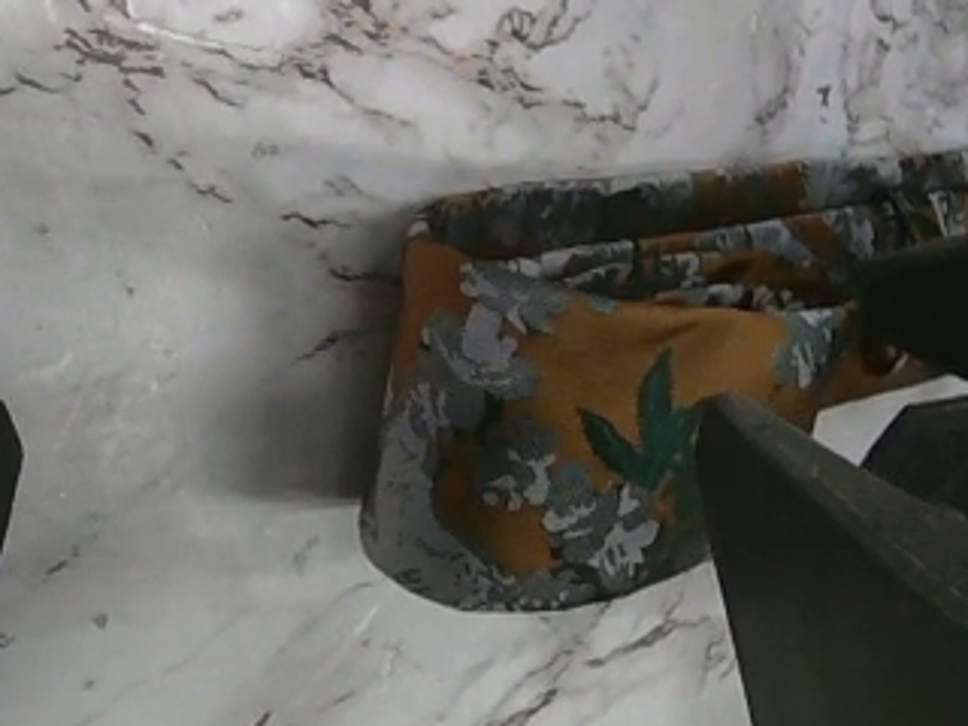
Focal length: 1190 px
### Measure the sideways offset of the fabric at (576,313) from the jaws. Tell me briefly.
Should be 2.9 centimeters to the right.

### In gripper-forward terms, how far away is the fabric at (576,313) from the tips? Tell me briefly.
Close to 1.8 centimeters.

